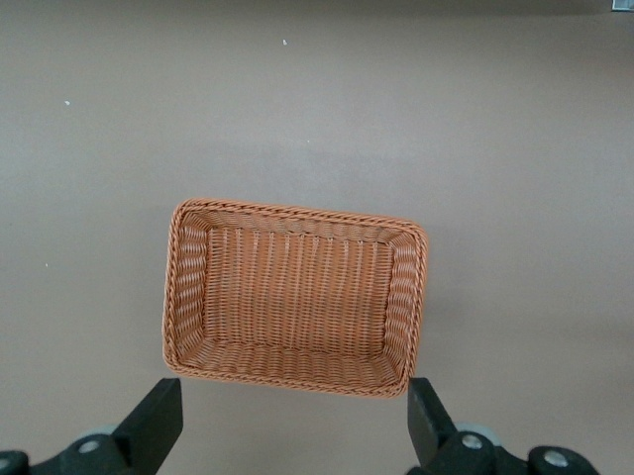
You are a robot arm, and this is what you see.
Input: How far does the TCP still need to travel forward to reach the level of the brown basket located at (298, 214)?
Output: 33.1cm
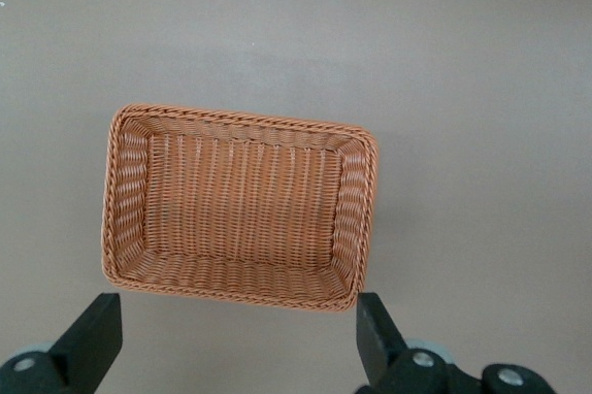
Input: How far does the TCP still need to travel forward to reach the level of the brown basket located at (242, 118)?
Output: 32.8cm
